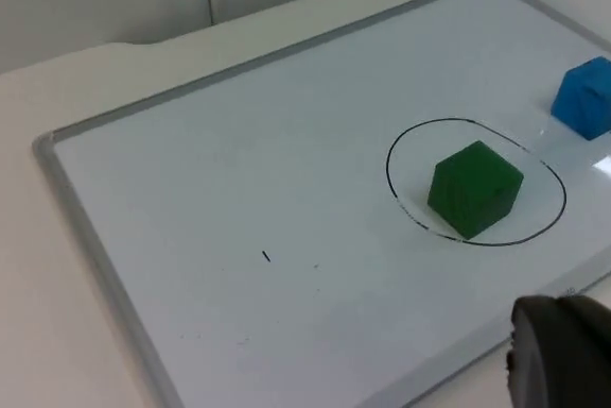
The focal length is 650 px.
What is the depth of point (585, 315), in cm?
10.8
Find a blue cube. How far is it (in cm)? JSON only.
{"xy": [593, 99], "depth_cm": 59.4}
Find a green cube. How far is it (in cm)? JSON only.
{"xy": [475, 189], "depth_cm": 50.2}
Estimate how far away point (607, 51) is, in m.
0.724
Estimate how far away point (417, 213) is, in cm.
55.1
